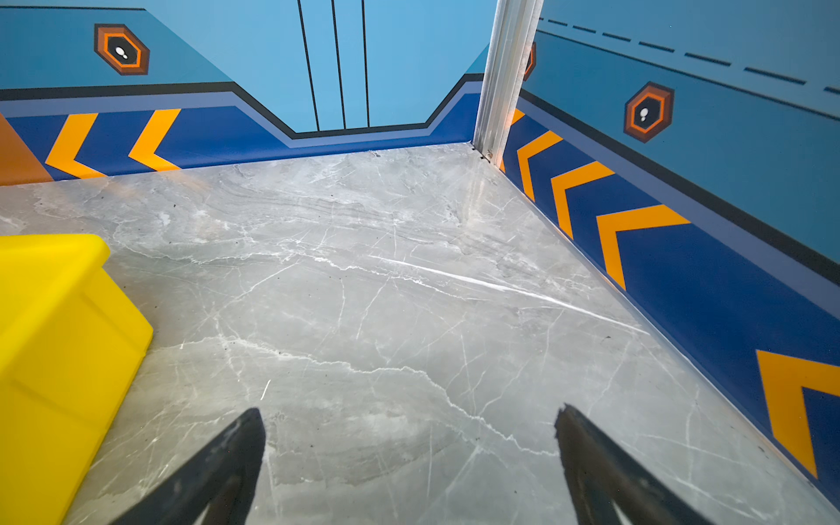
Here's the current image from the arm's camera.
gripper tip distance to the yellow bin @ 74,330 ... 17.0 centimeters.
